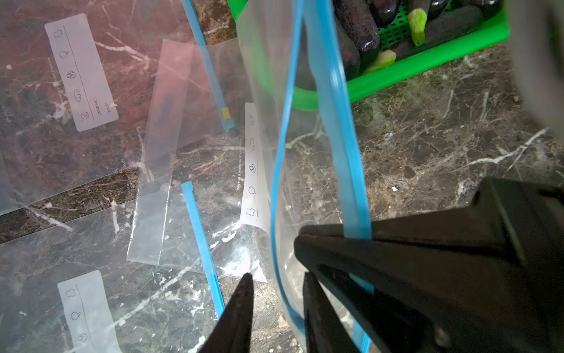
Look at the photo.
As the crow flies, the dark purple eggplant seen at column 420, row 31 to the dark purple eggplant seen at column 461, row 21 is six centimetres.
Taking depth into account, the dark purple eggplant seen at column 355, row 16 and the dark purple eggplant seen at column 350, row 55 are five centimetres apart.
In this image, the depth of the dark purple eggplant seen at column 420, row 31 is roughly twenty-four centimetres.
